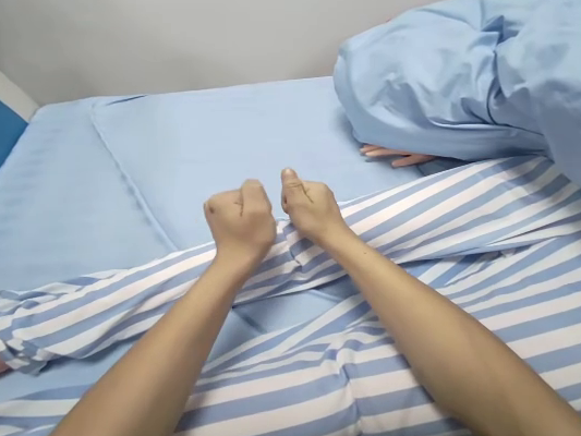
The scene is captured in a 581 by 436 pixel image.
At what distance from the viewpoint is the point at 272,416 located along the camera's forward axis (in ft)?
0.957

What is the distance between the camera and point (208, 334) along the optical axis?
0.274m

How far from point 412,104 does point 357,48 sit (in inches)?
6.27

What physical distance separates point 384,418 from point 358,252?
6.87 inches

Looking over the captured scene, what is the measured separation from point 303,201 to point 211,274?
0.421 feet

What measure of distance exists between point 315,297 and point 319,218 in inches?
6.51

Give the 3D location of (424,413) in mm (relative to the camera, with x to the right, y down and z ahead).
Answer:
(109, 206, 285)

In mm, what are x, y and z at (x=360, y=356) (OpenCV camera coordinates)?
(65, 166, 324)

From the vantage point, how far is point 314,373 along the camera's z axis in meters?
0.315

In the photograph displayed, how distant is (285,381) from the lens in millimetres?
313

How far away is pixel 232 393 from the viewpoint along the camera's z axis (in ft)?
1.018

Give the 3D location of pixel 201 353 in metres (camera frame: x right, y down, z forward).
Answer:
(-0.065, 0.130, 0.267)

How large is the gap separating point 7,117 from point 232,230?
2.370 ft

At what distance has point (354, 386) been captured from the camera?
0.303 metres

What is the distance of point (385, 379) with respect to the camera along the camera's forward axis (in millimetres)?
301

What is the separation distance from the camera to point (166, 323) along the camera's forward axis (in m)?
0.264

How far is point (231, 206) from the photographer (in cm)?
29.5
